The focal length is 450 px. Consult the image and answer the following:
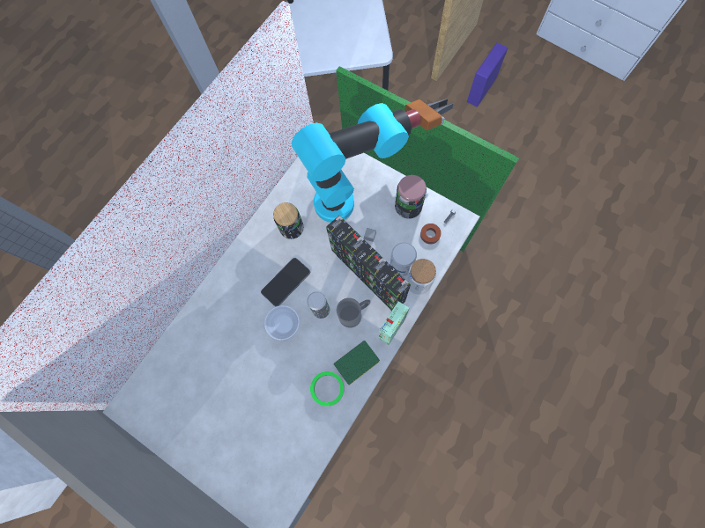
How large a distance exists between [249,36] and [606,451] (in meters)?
2.726

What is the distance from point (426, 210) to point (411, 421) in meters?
0.956

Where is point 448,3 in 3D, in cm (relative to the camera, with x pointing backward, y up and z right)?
(-197.3, 113.3, 42.0)

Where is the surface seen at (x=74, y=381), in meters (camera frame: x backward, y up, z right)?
(-1.181, -0.306, -0.724)

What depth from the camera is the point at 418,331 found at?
2.039 m

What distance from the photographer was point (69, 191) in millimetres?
2324

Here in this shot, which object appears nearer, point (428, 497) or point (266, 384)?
point (266, 384)

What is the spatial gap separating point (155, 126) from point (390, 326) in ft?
6.259

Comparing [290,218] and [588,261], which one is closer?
[290,218]

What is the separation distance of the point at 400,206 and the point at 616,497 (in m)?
1.491

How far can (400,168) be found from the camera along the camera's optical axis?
5.900ft

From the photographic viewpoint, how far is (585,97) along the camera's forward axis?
2.369 metres

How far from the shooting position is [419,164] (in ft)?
5.525

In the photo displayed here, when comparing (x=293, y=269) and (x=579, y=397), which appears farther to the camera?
(x=579, y=397)

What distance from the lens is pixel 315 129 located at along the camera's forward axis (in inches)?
44.68

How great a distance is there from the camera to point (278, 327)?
1.372 metres

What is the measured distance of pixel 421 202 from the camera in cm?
137.5
